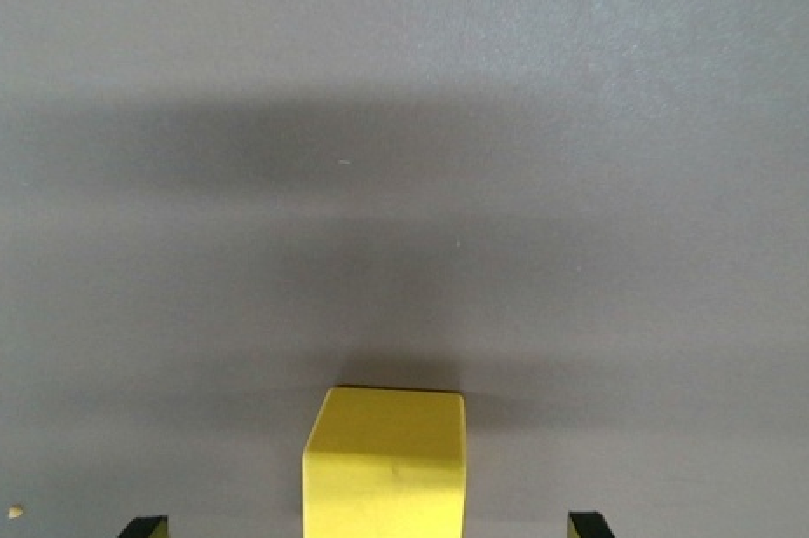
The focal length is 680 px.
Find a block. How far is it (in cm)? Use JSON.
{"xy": [384, 491], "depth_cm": 19.9}
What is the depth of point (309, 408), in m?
0.249
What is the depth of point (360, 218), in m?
0.228
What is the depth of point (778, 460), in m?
0.242
